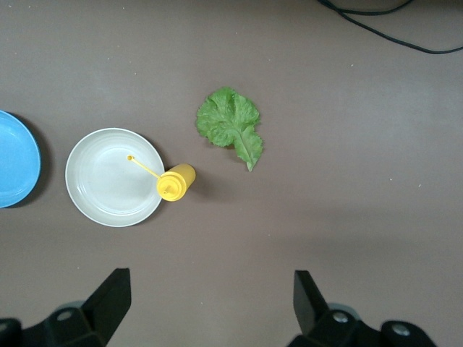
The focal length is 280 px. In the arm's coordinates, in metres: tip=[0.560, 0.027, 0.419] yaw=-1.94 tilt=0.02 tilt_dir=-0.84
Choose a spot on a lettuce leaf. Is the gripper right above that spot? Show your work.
Lettuce leaf: pixel (229, 125)
Spot straight below the gripper: (224, 183)
Error right in the image ≈ 0.013 m
Error up in the image ≈ 0.119 m
Image right, in the arm's axes = (cos(yaw), sin(yaw)) = (cos(-1.94), sin(-1.94)) = (-0.361, -0.933)
Image up, in the arm's axes = (-sin(yaw), cos(yaw)) = (0.933, -0.361)
Move = error right * image right + error up * image up = 0.013 * (-0.361, -0.933) + 0.119 * (0.933, -0.361) = (0.106, -0.055) m
New position = tip + move = (0.560, 0.027) + (0.106, -0.055) = (0.666, -0.028) m
Distance to move = sqrt(0.106^2 + (-0.055)^2) = 0.119 m
Lined up (within 0.02 m)? 0.119 >= 0.02, so no
